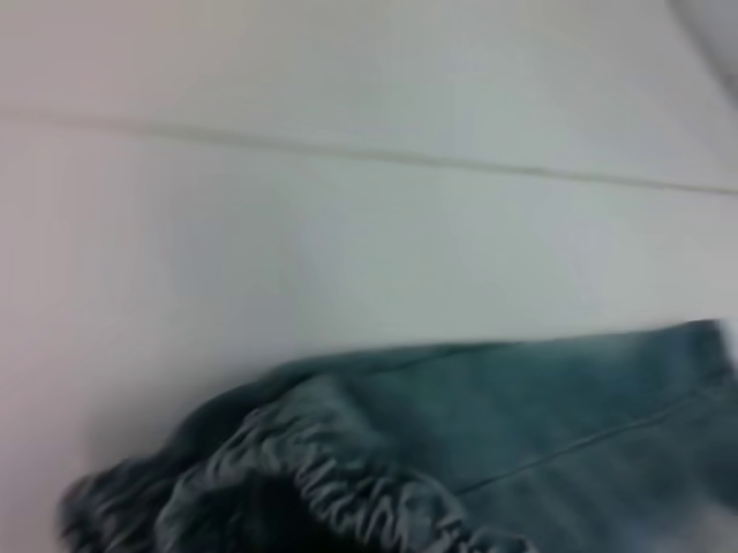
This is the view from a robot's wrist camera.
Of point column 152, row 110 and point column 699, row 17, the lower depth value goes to point column 152, row 110.
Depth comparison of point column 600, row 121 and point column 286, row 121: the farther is point column 600, row 121.
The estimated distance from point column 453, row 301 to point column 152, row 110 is twenty-one centimetres.
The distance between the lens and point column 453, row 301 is forty-four centimetres.
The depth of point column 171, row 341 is thirty-three centimetres.
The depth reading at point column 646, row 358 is fifty-one centimetres.
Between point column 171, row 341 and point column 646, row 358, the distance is thirty-five centimetres.
